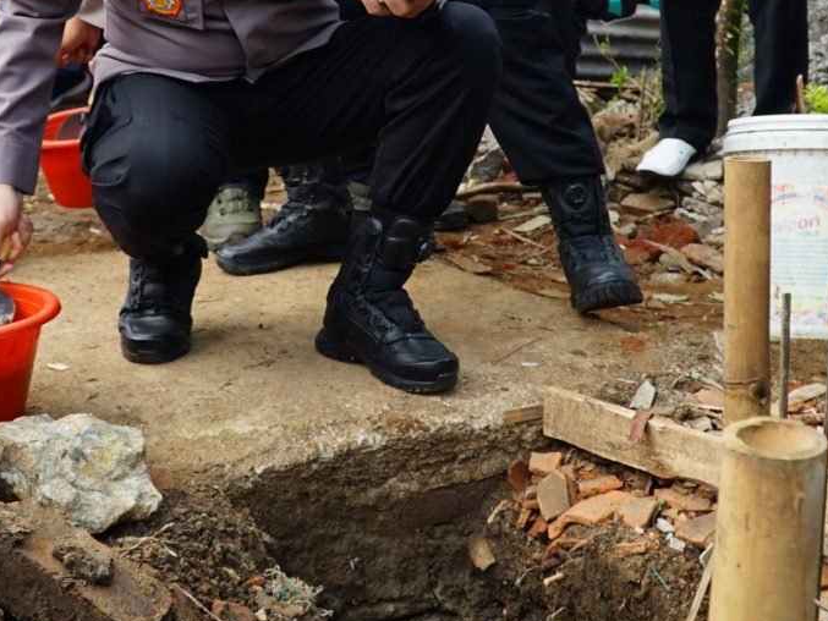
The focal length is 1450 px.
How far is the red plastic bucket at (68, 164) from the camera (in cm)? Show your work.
Edge pixels: (63, 110), (68, 209)
Physical span ≈ 29.7 cm
Span in pixels = √((68 - 63)² + (209 - 110)²) = 99 px
Distance = focal length × physical span / span in pixels = 1450 × 29.7 / 99 = 435.0 cm
